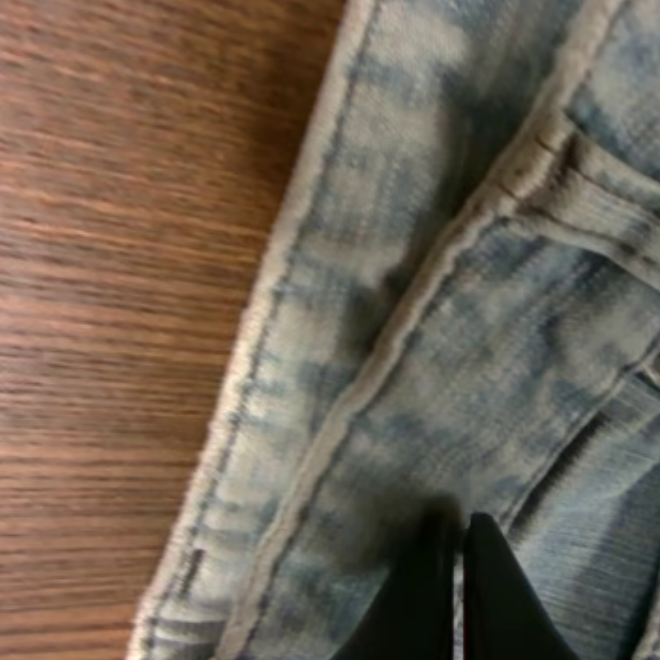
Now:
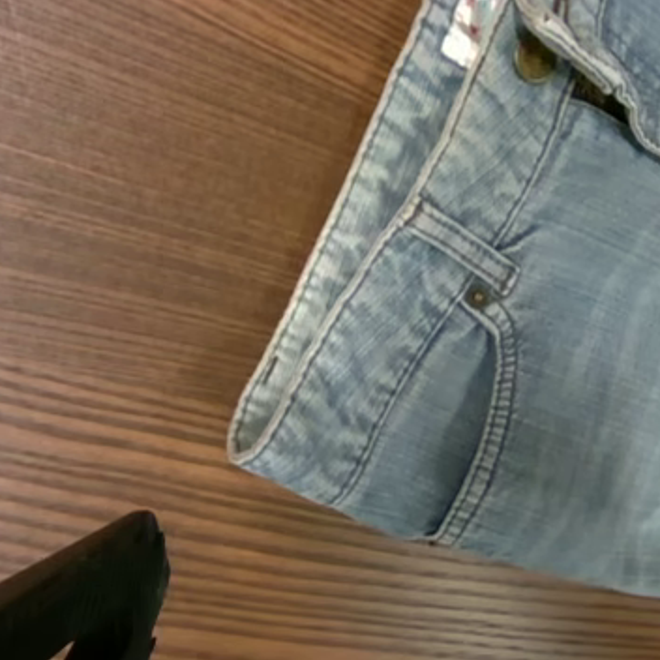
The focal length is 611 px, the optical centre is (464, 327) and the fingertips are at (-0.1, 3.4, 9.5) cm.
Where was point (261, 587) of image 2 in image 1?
out of view
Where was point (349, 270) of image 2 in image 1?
[363, 334]
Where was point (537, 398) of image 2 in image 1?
out of view
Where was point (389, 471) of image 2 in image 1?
out of view
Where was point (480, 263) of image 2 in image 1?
out of view
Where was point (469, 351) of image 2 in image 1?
[643, 452]
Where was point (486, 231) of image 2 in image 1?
out of view
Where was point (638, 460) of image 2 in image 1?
out of view
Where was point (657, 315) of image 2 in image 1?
out of view
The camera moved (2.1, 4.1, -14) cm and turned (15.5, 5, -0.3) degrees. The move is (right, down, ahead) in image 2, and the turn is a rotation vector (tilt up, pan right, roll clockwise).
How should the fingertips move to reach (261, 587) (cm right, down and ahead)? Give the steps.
In image 1: out of view, so can't triangulate
Estimated depth ≈ 24.3 cm
Right of the camera = (x − centre x) × depth ÷ focal length = (261 − 464) × 24.3 ÷ 611 = -8.1 cm
Down from the camera = (y − centre y) × depth ÷ focal length = (587 − 327) × 24.3 ÷ 611 = 10.3 cm
Offset = (right, down, depth) − fingertips = (-8.1, 10.3, 24.3) − (-0.1, 3.4, 9.5) = (-8.0, 6.9, 14.8) cm
Would closing now pinch that exact spot? no
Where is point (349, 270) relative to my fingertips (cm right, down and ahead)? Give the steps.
In image 1: (363, 334)
Lens distortion: small
With the camera's turn undone = (363, 334) rotated by (-15.5, -5, 0.3) degrees = (301, 505)
Parallax in y = 505 − 270 = 235 px
Pixels from centre = 505 − 327 = 178 px
Depth = (focal length × move down − pixels from centre × move ahead) ÷ parallax = (611 × 4.1 − 178 × (-14)) ÷ 235 = (2505.1 − (-2492)) ÷ 235 = 4997.1 ÷ 235 = 21.3 cm
Right of the camera = (x − centre x) × depth ÷ focal length = (349 − 464) × 21.3 ÷ 611 = -4.0 cm
Down from the camera = (y − centre y) × depth ÷ focal length = (270 − 327) × 21.3 ÷ 611 = -2.0 cm
Offset = (right, down, depth) − fingertips = (-4.0, -2.0, 21.3) − (-0.1, 3.4, 9.5) = (-3.9, -5.4, 11.8) cm
Would closing now pinch that exact spot? no
